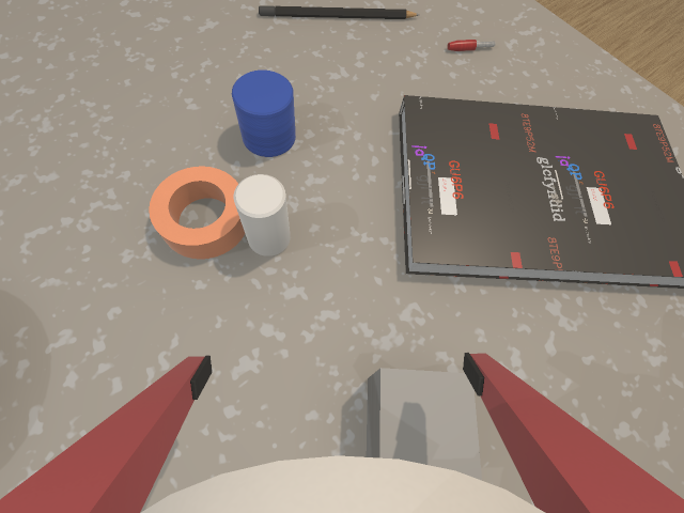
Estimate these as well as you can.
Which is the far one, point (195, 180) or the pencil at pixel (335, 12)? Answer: The pencil at pixel (335, 12).
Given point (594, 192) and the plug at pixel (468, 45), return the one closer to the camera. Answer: Point (594, 192).
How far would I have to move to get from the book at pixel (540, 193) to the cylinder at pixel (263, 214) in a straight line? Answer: Approx. 174 mm.
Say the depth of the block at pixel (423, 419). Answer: Approx. 161 mm.
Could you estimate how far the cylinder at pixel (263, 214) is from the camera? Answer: Approx. 186 mm.
